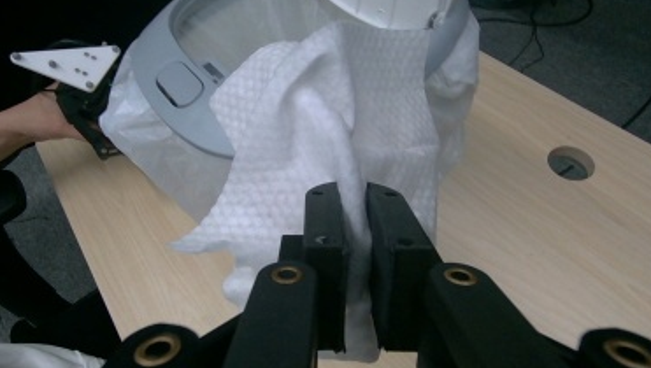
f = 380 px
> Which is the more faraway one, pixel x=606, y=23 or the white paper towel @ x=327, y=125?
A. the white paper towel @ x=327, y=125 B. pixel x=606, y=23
B
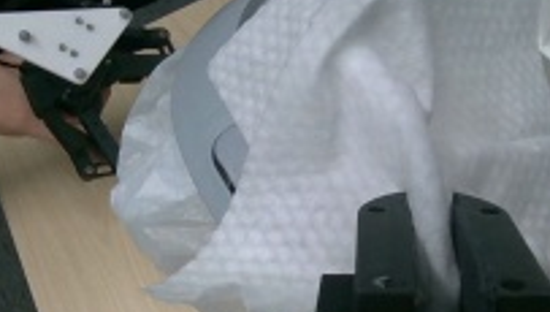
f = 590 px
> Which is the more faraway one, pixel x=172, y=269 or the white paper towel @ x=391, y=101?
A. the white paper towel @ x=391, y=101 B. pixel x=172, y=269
B
